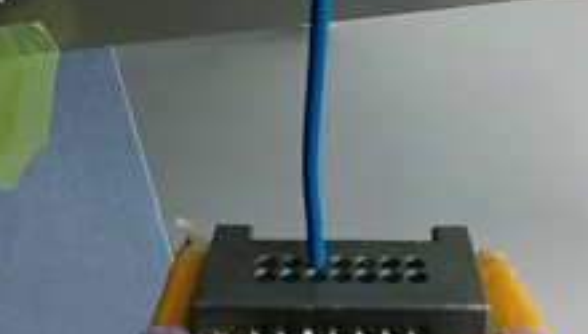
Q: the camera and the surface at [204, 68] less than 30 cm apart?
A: No.
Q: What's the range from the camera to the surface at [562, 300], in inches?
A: 30.5 in.
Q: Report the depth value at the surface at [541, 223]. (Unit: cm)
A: 71.9 cm.
